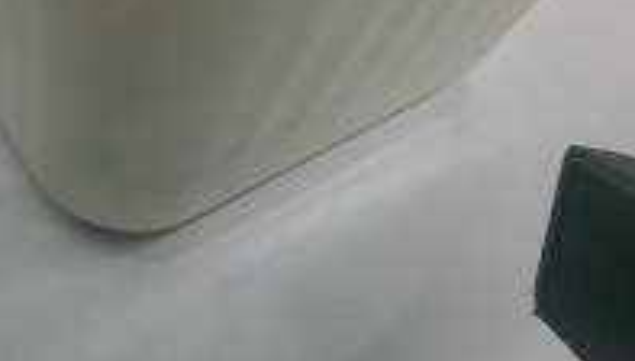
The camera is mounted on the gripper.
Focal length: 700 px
the surface at (62, 37) to the surface at (201, 240) dist ... 66 mm
the surface at (456, 285) depth estimate ... 162 mm
proximity winner the surface at (227, 130) vs the surface at (559, 133) ... The surface at (227, 130)
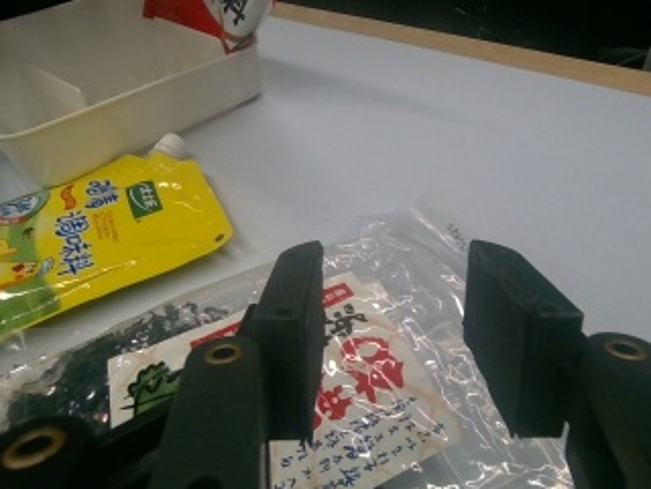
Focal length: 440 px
the surface at (422, 235) to the surface at (566, 47) dist ... 1794 mm
the surface at (566, 47) depth estimate ... 1639 mm
proximity winner the surface at (507, 180) vs the surface at (230, 343) ... The surface at (230, 343)
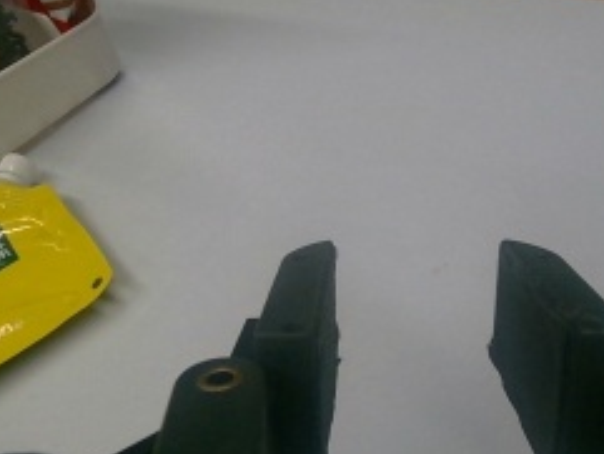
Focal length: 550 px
the surface at (78, 201) to the surface at (404, 209) dist ... 198 mm
the surface at (507, 194) depth estimate ... 267 mm
proximity winner the surface at (484, 425) vs the surface at (144, 124) ... The surface at (484, 425)
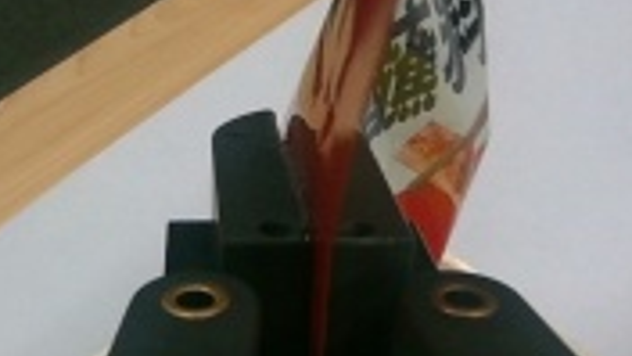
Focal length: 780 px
the surface at (73, 221) to the surface at (131, 174) dist ... 35 mm
the surface at (73, 221) depth estimate ... 336 mm
proximity winner the surface at (457, 354) vs the surface at (131, 174) ... The surface at (457, 354)
